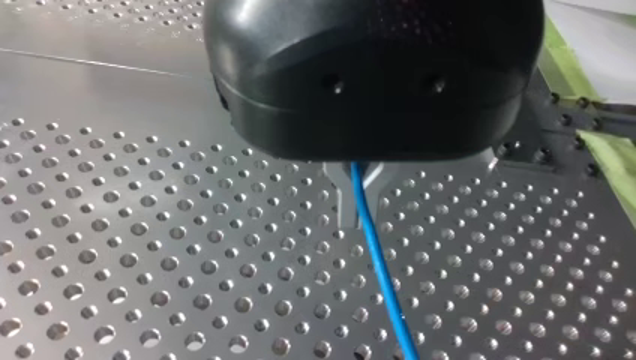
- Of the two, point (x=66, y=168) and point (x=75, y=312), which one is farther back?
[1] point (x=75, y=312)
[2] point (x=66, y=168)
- 2
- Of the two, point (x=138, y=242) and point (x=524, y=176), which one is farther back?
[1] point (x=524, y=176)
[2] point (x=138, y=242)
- 1
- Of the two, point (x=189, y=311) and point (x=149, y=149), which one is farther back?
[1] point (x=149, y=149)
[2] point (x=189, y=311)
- 1
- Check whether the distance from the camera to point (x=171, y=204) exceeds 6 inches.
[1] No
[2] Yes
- 2
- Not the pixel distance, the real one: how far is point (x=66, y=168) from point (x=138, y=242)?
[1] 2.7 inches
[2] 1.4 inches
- 1
